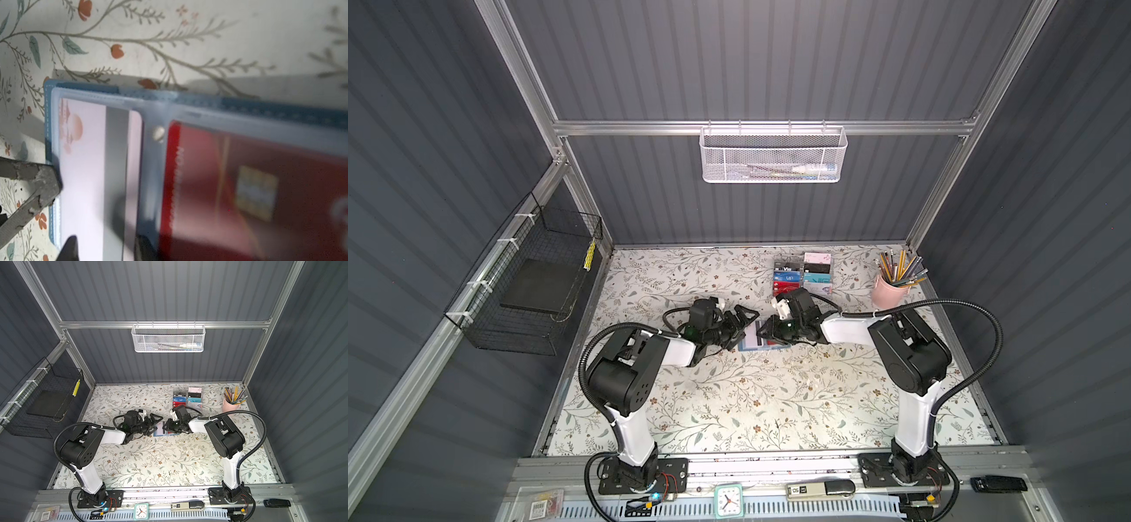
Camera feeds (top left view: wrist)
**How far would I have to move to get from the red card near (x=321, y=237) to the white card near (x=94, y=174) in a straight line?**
Just about 7.9 centimeters.

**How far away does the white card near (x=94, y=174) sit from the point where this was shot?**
About 10.3 centimeters.

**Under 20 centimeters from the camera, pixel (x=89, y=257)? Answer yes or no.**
yes

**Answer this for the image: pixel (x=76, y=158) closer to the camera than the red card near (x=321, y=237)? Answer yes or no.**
no

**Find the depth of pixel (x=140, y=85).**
9.6 centimeters or so.

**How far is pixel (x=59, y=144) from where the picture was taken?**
11.5 centimeters.

